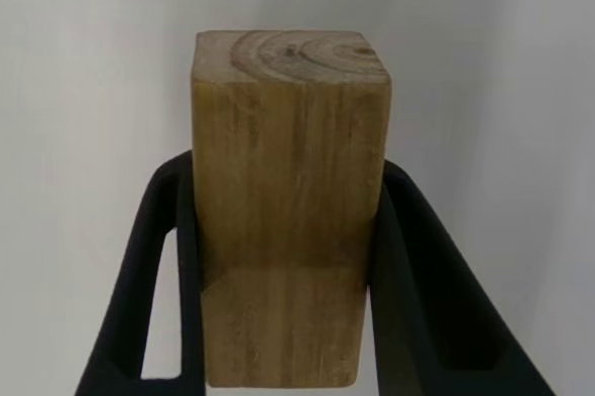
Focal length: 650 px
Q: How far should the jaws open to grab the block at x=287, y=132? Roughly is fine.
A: 3 centimetres
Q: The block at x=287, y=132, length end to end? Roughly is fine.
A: 7 centimetres
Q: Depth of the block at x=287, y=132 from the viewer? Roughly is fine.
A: 10 centimetres
